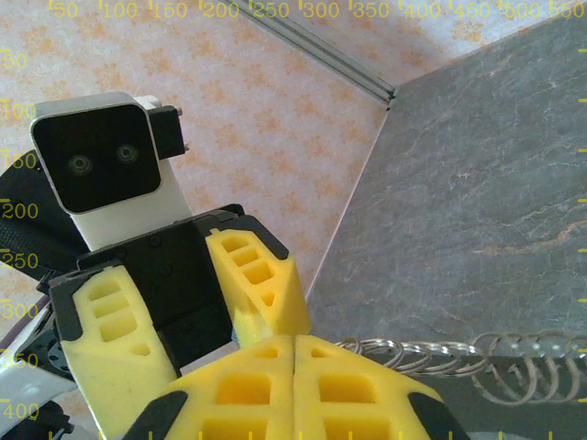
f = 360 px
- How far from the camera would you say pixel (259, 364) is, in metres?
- about 0.073 meters
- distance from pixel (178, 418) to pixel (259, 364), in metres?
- about 0.020 meters
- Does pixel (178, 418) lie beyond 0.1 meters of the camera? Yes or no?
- no
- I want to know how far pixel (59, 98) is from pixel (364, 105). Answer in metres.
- about 0.628 meters
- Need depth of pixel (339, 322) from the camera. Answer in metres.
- about 0.611 meters
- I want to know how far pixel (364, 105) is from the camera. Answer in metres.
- about 0.842 meters
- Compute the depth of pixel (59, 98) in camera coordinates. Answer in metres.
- about 0.656 meters
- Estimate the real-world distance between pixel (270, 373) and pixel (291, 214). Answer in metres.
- about 0.750 meters
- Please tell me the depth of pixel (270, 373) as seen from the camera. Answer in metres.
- about 0.070 meters
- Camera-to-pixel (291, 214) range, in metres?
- about 0.819 meters
